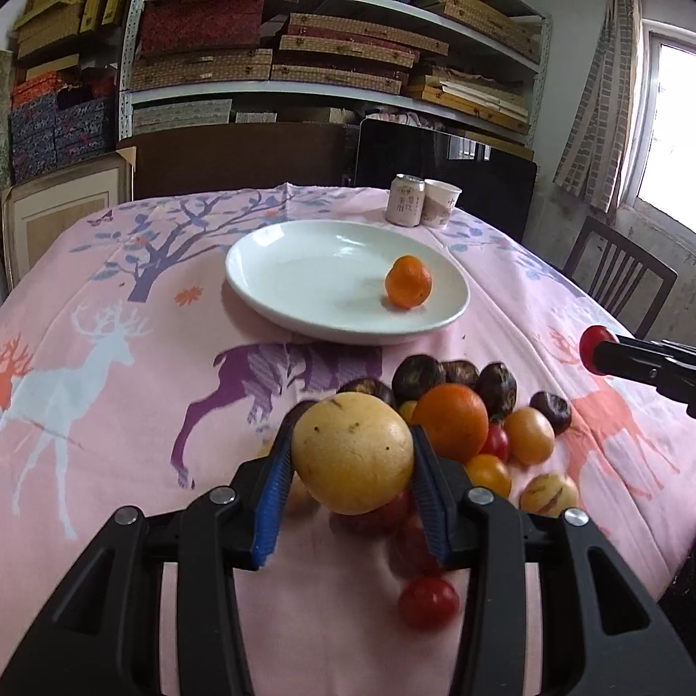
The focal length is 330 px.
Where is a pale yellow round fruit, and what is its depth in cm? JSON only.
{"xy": [353, 448], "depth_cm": 9.4}
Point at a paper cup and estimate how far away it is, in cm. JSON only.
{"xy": [442, 196], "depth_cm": 53.5}
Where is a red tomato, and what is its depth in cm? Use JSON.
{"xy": [594, 334], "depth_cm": 15.4}
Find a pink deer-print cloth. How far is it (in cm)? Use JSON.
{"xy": [124, 378], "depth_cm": 21.4}
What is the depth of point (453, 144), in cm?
115.0
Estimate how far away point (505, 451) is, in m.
0.190
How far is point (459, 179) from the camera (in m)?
1.254
